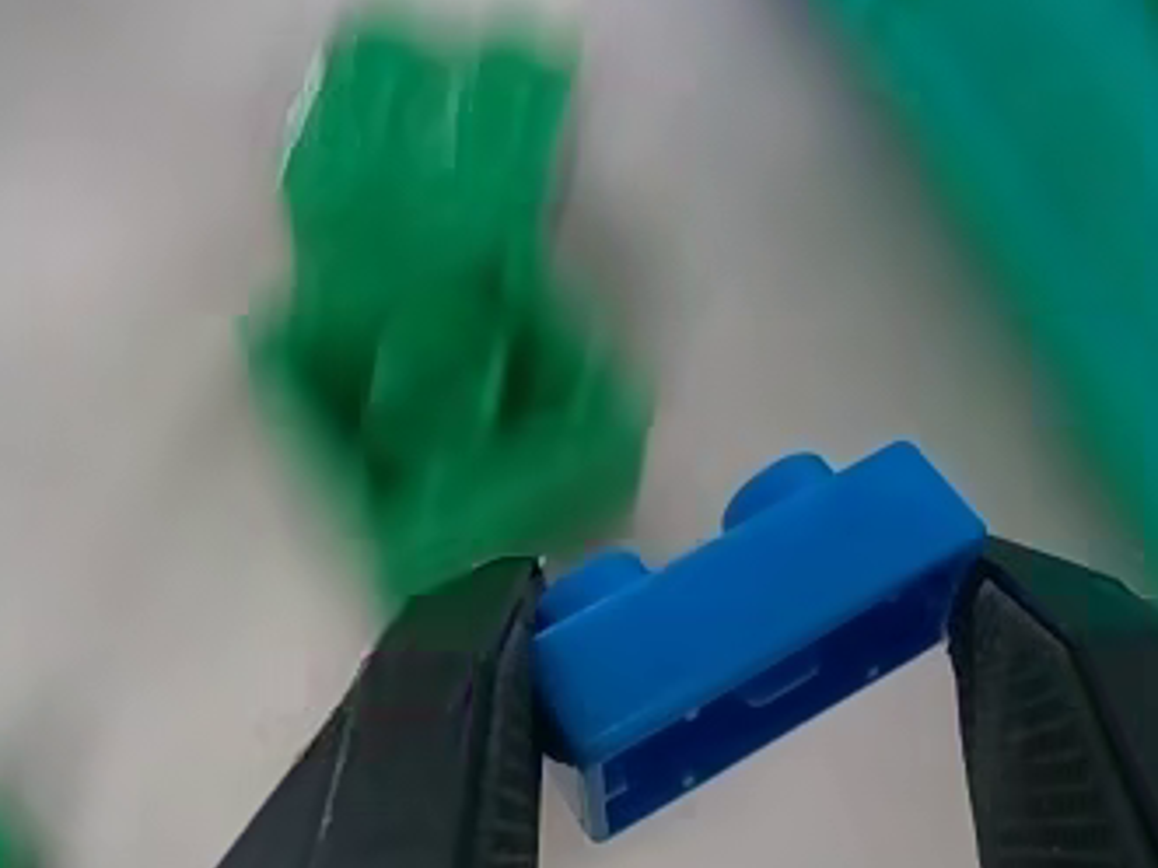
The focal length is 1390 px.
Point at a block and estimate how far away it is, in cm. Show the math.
Pixel: (683, 666)
Endpoints: (550, 727), (957, 494)
Apparent span = √((957 − 550)² + (727 − 494)²) = 469 px
Actual span ≈ 3.1 cm
Depth = focal length × actual span / apparent span = 1390 × 3.1 / 469 = 9.2 cm
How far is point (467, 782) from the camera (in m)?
0.071
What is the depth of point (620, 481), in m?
0.155
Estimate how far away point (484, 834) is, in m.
0.069
